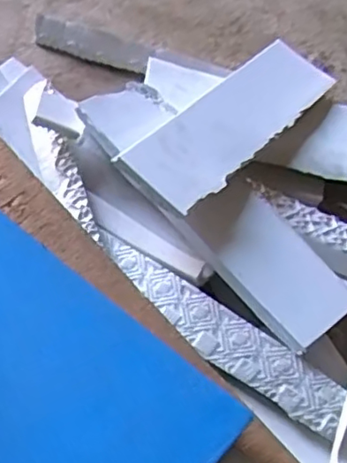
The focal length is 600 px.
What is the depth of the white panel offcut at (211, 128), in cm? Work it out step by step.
Endpoints: (148, 188), (315, 66)
Physical span ~ 18.9 cm
Span in pixels = sqrt((315 - 148)**2 + (188 - 66)**2) = 207 px
Depth = focal length * physical span / span in pixels = 600 * 18.9 / 207 = 54.8 cm
